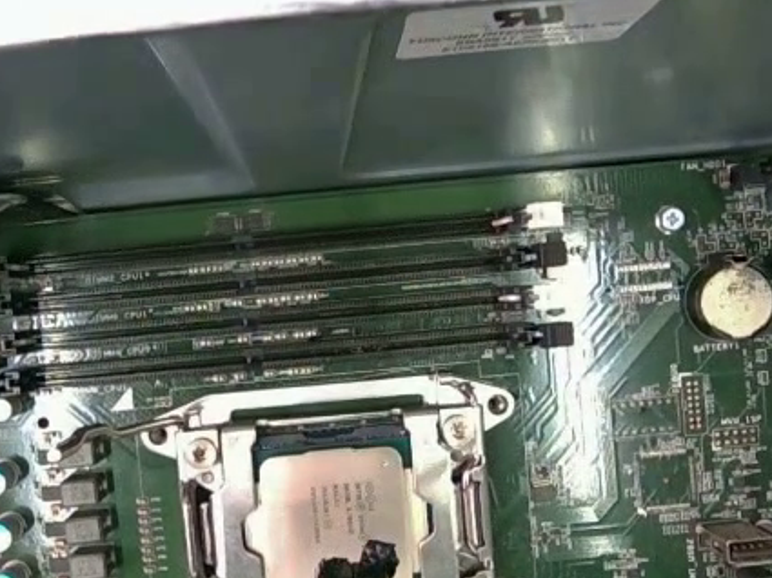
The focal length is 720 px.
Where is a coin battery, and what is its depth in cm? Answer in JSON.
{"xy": [727, 293], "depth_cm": 19.5}
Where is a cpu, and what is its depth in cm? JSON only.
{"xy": [329, 498], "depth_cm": 19.4}
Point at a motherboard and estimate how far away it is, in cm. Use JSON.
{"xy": [600, 466], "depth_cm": 20.2}
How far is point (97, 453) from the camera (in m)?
0.199
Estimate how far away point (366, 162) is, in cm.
17.3
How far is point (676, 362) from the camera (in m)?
0.201
